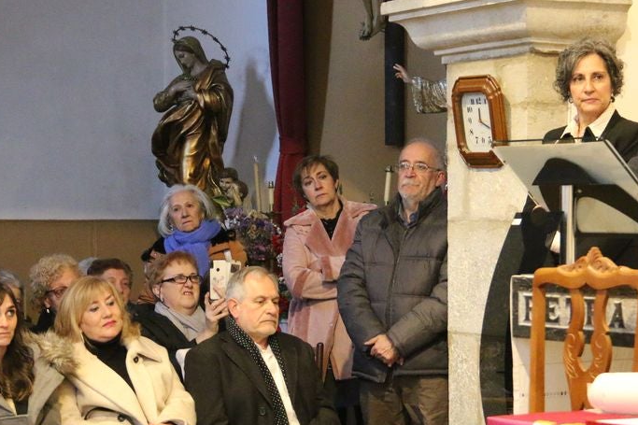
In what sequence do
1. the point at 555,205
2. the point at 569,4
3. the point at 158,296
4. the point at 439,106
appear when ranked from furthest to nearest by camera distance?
1. the point at 439,106
2. the point at 158,296
3. the point at 569,4
4. the point at 555,205

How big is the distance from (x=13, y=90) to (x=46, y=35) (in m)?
0.46

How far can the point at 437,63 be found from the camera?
7241 millimetres

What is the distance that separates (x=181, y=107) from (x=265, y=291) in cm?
439

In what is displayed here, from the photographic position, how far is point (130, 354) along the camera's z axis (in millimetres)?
4495

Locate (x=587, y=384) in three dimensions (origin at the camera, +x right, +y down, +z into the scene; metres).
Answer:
(0.56, 0.36, 2.77)

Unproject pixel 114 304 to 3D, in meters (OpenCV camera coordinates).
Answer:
(-0.69, 0.31, 4.53)

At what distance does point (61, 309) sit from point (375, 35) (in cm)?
374

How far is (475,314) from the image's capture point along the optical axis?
451 centimetres

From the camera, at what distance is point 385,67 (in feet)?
25.2

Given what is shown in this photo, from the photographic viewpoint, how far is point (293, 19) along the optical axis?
844 centimetres

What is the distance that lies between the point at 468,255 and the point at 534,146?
1661 millimetres

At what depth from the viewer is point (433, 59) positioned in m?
7.32

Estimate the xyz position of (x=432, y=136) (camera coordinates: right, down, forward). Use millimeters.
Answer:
(618, -413, 7343)

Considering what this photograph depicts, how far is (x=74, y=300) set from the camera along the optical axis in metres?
4.49

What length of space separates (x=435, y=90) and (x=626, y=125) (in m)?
3.22

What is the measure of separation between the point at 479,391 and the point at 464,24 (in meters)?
1.22

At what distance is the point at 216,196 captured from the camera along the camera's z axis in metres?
8.34

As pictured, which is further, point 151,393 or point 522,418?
point 151,393

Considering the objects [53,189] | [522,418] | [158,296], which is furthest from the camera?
[53,189]

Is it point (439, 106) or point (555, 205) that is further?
point (439, 106)

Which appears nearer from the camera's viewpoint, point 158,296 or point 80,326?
point 80,326

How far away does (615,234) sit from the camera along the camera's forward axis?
3.04 metres
